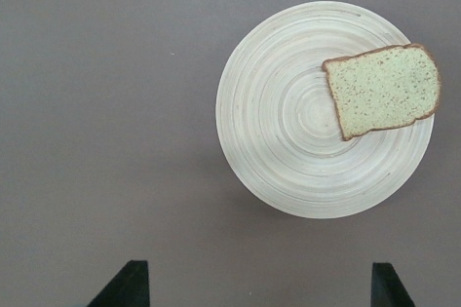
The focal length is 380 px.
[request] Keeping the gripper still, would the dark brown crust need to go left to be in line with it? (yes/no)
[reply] yes
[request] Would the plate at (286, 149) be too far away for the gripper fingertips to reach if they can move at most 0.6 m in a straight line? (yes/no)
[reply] no
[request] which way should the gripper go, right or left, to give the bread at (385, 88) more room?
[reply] left
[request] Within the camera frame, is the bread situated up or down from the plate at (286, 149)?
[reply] up
